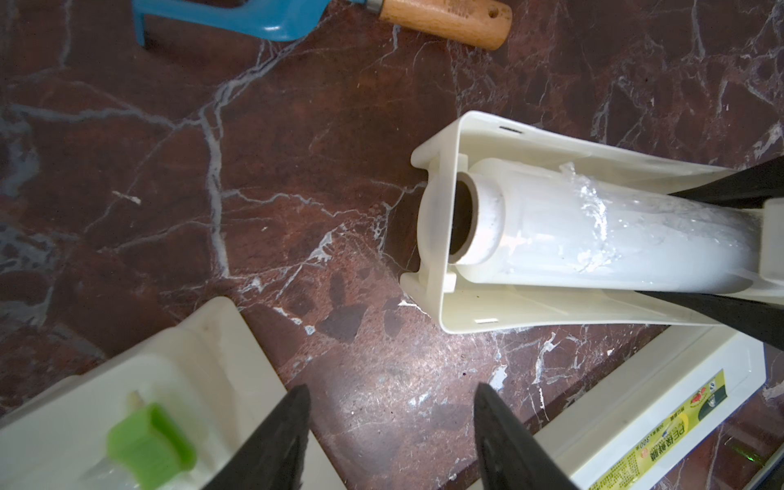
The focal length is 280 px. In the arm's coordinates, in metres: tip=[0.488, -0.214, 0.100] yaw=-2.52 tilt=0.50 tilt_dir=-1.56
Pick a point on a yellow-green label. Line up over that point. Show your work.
Yellow-green label: at (665, 436)
Spot straight below the gripper: (352, 318)
Error right in the image ~ 0.256 m
Error up in the image ~ -0.111 m
Image right, in the arm's axes = (cos(yaw), sin(yaw)) = (cos(-2.52), sin(-2.52)) = (-0.813, -0.582)
Image up, in the arm's axes = (-sin(yaw), cos(yaw)) = (0.582, -0.813)
Move = error right * image right + error up * image up = 0.256 * (-0.813, -0.582) + (-0.111) * (0.582, -0.813) = (-0.273, -0.059) m
Target = tip + move = (0.488, -0.214) + (-0.273, -0.059) = (0.215, -0.273) m
Length of the move = sqrt((-0.273)**2 + (-0.059)**2) = 0.279 m
Already lined up (within 0.02 m)? 0.279 >= 0.02, so no
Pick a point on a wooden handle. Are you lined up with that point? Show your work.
Wooden handle: at (475, 23)
Spot straight below the gripper: (352, 318)
Error right in the image ~ 0.070 m
Error up in the image ~ 0.164 m
Image right, in the arm's axes = (cos(yaw), sin(yaw)) = (cos(-2.52), sin(-2.52)) = (-0.813, -0.582)
Image up, in the arm's axes = (-sin(yaw), cos(yaw)) = (0.582, -0.813)
Move = error right * image right + error up * image up = 0.070 * (-0.813, -0.582) + 0.164 * (0.582, -0.813) = (0.039, -0.174) m
Target = tip + move = (0.488, -0.214) + (0.039, -0.174) = (0.527, -0.388) m
Length of the move = sqrt(0.039**2 + (-0.174)**2) = 0.178 m
Lined up (within 0.02 m)? 0.178 >= 0.02, so no
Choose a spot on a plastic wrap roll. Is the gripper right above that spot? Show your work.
Plastic wrap roll: at (545, 227)
Spot straight below the gripper: (352, 318)
Error right in the image ~ 0.074 m
Error up in the image ~ 0.055 m
Image right, in the arm's axes = (cos(yaw), sin(yaw)) = (cos(-2.52), sin(-2.52)) = (-0.813, -0.582)
Image up, in the arm's axes = (-sin(yaw), cos(yaw)) = (0.582, -0.813)
Move = error right * image right + error up * image up = 0.074 * (-0.813, -0.582) + 0.055 * (0.582, -0.813) = (-0.028, -0.088) m
Target = tip + move = (0.488, -0.214) + (-0.028, -0.088) = (0.460, -0.302) m
Length of the move = sqrt((-0.028)**2 + (-0.088)**2) = 0.092 m
Lined up (within 0.02 m)? 0.092 >= 0.02, so no
